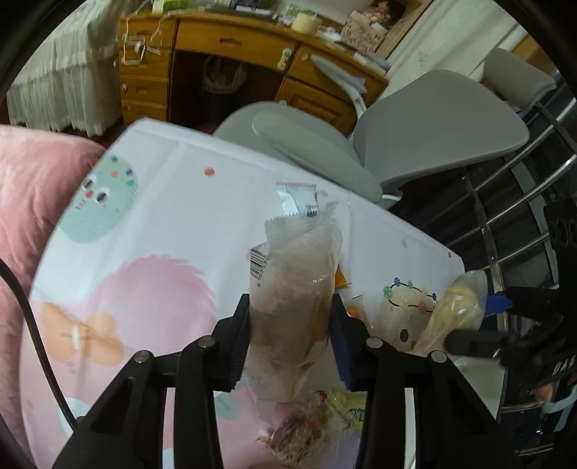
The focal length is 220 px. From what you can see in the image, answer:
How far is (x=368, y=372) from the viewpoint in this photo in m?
0.063

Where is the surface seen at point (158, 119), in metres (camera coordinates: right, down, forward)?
(-0.671, -0.651, 0.873)

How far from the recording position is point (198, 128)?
1.119 metres

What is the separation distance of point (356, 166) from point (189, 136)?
25.2 centimetres

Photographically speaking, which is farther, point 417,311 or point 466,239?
point 466,239

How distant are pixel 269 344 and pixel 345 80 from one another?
828mm

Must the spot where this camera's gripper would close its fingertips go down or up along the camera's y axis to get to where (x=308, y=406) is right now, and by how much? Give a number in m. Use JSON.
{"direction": "down", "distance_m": 0.111}

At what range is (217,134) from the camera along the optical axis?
0.541 metres

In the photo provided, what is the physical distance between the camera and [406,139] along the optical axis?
41.7 centimetres

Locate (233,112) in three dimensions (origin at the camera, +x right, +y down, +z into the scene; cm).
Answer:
(-32.2, -79.0, 113.2)

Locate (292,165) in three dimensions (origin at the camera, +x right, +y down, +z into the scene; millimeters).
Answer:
(7, -110, 293)

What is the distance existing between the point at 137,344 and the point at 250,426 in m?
0.125

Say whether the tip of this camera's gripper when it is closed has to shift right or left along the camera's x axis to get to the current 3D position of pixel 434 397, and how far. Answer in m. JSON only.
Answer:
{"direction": "right", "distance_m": 0.046}

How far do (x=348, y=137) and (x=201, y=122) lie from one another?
0.889 meters

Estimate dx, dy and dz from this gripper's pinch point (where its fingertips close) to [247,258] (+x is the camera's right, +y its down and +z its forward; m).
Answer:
(-0.039, -0.021, 0.086)

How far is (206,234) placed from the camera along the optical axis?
0.690 feet

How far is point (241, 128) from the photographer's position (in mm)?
575

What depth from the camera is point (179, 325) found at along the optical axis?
0.168m

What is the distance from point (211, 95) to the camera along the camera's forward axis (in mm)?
1001

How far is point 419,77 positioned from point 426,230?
0.531 meters

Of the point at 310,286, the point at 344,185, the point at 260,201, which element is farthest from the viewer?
the point at 344,185

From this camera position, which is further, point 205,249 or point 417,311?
point 417,311

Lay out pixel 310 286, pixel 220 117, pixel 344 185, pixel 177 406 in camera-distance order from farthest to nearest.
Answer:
pixel 220 117 → pixel 344 185 → pixel 310 286 → pixel 177 406

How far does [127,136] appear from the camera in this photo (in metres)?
0.219

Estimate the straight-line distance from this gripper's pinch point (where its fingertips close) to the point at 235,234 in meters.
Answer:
0.114

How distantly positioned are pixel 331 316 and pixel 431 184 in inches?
29.98

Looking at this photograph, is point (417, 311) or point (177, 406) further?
point (417, 311)
